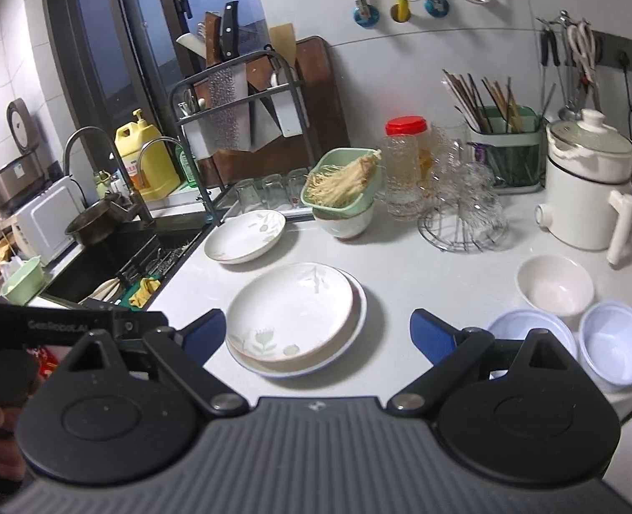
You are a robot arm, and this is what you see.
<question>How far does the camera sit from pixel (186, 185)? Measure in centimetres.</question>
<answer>The depth is 101.1 centimetres.</answer>
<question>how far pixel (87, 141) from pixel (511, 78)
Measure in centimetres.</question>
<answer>That's roughly 164.7 centimetres.</answer>
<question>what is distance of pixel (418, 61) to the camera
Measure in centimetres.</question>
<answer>Its depth is about 53.5 centimetres.</answer>
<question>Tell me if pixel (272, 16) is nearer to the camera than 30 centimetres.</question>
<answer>no</answer>
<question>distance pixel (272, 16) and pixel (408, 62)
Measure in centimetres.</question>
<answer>Looks like 32.9 centimetres.</answer>
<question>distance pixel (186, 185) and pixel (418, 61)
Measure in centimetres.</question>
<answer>About 84.9 centimetres.</answer>
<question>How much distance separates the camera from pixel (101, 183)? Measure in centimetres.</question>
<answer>108.7 centimetres from the camera.</answer>
